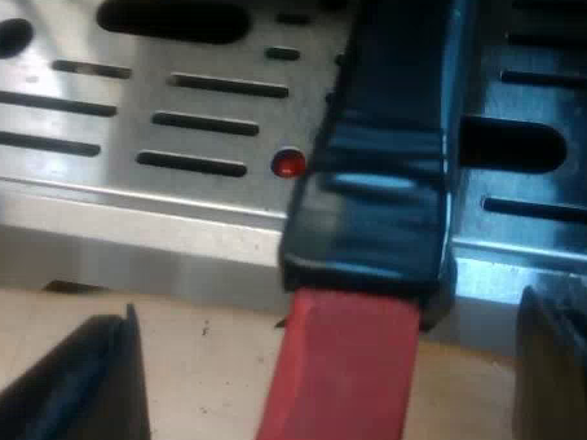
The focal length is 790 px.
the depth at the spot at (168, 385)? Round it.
That's 11 in.

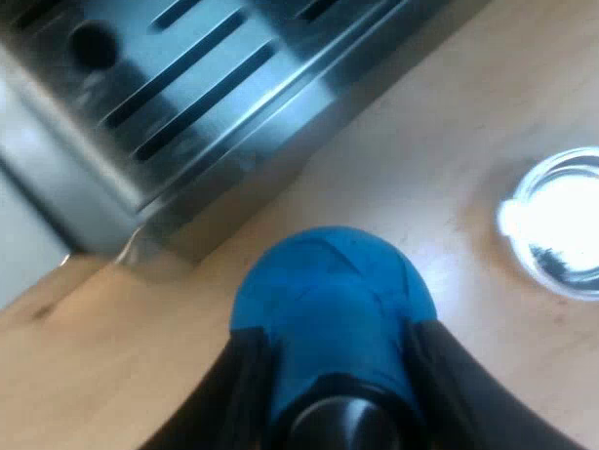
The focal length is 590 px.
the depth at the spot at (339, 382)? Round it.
That's 4 in.

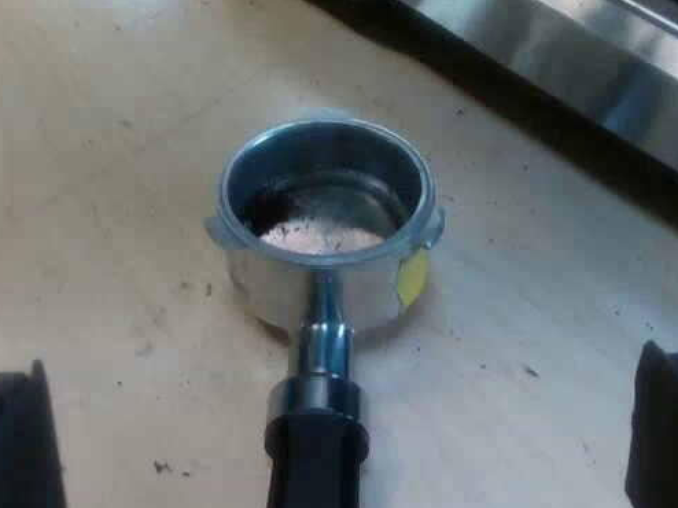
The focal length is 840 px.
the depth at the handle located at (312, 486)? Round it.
That's 7 in.

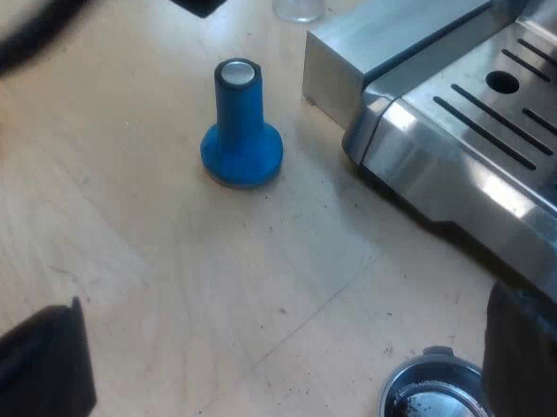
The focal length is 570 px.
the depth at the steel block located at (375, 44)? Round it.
That's 14 in.

